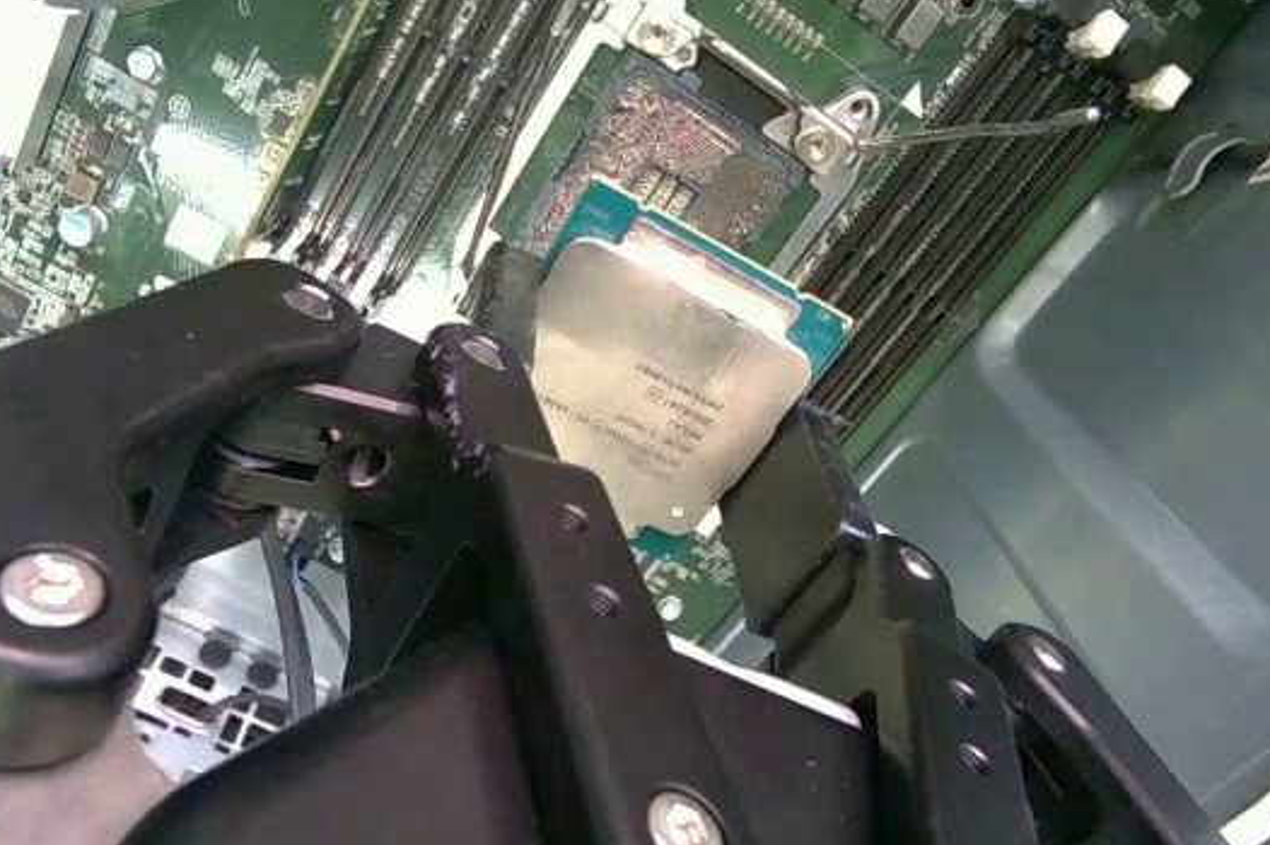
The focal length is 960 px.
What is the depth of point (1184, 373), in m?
0.193
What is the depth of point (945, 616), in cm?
11.1
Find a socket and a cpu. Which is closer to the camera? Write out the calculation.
Socket: pixel (677, 148), depth ≈ 23.2 cm
Cpu: pixel (660, 392), depth ≈ 14.3 cm
Compare the depths: 14.3 < 23.2
Answer: cpu
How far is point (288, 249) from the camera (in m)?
0.243
